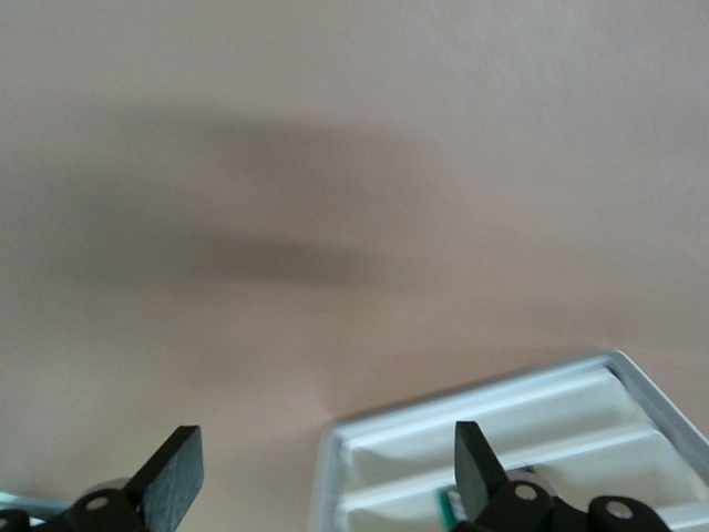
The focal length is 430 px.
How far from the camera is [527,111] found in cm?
30.1

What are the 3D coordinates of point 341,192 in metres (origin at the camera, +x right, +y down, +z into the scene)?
(-0.013, -0.061, 0.333)

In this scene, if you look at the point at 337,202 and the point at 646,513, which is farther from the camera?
the point at 337,202

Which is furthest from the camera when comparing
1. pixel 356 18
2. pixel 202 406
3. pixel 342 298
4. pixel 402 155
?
pixel 202 406

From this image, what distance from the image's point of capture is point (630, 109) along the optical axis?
0.297 m

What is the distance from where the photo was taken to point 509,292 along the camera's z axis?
1.183 feet

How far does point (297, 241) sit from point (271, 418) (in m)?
0.195

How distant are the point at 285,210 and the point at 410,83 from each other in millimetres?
132

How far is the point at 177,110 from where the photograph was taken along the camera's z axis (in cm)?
31.3

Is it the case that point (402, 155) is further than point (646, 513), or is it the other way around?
point (402, 155)

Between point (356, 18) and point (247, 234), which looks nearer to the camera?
point (356, 18)

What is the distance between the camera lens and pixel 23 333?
404 mm

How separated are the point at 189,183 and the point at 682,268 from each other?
40.0 centimetres

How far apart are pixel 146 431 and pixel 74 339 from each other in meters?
0.123

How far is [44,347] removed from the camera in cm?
41.0

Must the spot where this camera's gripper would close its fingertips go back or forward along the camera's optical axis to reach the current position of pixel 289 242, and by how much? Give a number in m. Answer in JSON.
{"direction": "forward", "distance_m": 0.188}

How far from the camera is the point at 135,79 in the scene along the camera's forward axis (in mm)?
305

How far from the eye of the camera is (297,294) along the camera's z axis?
37.2cm

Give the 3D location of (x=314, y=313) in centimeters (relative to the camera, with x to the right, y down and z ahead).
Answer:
(-3.9, 3.7, 37.9)

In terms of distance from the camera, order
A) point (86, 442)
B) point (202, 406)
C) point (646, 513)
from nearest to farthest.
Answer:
point (646, 513) → point (202, 406) → point (86, 442)

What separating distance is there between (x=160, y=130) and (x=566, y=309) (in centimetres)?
35.7

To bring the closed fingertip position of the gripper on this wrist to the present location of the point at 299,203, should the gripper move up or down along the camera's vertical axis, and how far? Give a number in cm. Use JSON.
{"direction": "up", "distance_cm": 11.5}

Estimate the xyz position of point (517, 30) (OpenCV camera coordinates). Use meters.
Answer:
(0.105, -0.158, 0.281)

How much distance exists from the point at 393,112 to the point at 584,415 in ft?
0.960

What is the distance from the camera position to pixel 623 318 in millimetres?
365

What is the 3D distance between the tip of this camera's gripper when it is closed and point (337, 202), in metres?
0.207

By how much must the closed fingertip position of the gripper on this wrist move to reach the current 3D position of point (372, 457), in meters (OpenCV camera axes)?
(0.024, 0.113, 0.238)
